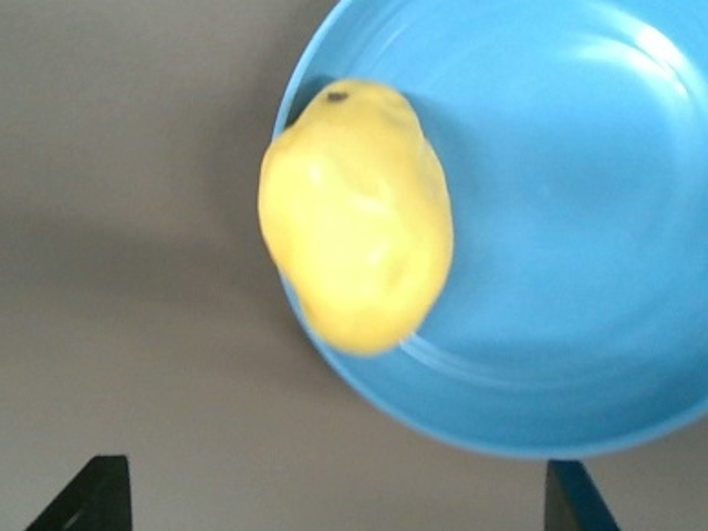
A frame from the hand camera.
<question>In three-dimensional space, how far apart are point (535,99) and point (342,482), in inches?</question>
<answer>7.2</answer>
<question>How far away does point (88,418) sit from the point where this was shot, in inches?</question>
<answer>12.2</answer>
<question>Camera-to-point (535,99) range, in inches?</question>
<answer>9.8</answer>
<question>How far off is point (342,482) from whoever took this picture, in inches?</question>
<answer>12.4</answer>
